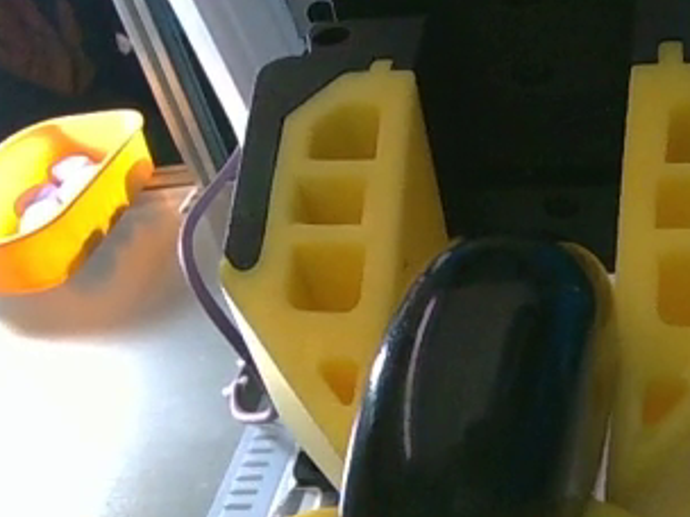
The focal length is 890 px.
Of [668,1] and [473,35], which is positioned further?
[473,35]

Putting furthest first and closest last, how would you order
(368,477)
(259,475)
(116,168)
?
(116,168)
(259,475)
(368,477)

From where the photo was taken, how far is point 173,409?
64.7cm

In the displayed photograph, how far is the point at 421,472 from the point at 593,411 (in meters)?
0.018

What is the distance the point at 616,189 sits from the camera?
0.158 meters

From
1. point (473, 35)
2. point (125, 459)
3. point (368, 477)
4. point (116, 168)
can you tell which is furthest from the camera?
point (116, 168)

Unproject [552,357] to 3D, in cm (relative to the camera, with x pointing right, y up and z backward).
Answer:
(1.8, -0.9, -7.6)

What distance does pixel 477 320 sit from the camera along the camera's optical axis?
78 millimetres

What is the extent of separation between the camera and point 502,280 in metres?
0.080

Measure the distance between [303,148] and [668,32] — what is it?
0.185ft

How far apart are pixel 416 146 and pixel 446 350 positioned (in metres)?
0.060

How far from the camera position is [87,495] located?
598 millimetres

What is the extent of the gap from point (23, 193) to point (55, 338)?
232 millimetres

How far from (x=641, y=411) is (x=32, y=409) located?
65.7 cm

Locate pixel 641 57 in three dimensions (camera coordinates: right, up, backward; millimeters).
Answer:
(43, 29, -123)

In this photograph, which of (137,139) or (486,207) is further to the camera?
(137,139)

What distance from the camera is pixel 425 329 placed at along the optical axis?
79 millimetres

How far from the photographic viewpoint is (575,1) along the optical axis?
14.1 cm

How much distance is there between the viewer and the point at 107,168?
88.7 cm

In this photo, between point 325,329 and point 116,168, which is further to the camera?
point 116,168

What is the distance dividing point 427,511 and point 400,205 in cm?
5.8

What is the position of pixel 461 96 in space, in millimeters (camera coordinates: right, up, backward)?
(21, 29, -157)

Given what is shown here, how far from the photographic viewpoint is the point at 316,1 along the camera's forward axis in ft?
0.527
